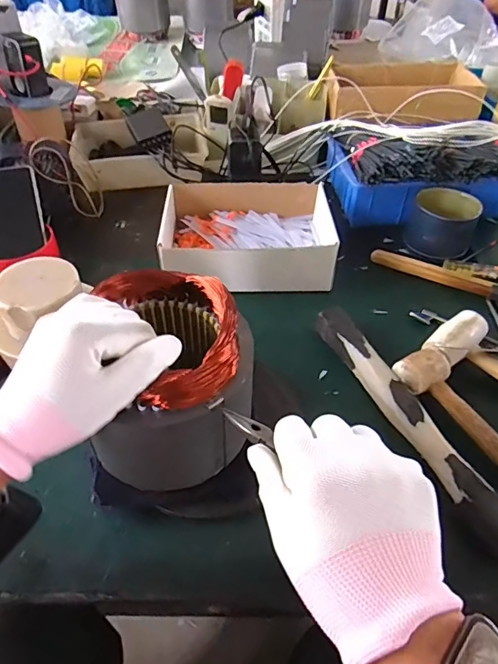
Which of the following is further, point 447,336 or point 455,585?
point 447,336

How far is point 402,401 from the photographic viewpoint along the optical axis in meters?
0.488

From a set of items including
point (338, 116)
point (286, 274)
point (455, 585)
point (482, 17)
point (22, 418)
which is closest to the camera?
point (22, 418)

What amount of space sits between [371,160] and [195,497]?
578 mm

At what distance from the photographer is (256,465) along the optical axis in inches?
11.64

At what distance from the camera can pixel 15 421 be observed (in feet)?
0.939

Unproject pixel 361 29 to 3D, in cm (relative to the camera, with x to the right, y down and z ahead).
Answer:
(37.6, -101.7, 151.3)

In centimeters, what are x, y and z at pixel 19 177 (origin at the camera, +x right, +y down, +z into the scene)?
(-32.4, -21.8, 63.5)

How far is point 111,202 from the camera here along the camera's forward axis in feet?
2.622

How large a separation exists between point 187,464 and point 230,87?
2.356ft

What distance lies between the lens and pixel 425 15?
134.3 cm

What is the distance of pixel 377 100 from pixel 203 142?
0.330 meters

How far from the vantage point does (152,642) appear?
98.4cm

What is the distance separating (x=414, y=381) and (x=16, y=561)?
43.0cm

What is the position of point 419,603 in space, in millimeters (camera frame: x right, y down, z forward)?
(83, 132, 219)

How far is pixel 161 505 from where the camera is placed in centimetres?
42.1

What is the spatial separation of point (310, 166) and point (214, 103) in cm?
21.4

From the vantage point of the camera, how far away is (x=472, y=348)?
53.9 cm

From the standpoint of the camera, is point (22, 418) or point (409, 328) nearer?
point (22, 418)

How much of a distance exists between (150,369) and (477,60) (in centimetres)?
136.5

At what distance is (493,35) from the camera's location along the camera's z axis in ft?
4.200

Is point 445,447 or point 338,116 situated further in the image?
point 338,116

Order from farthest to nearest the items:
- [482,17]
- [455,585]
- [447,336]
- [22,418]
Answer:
1. [482,17]
2. [447,336]
3. [455,585]
4. [22,418]
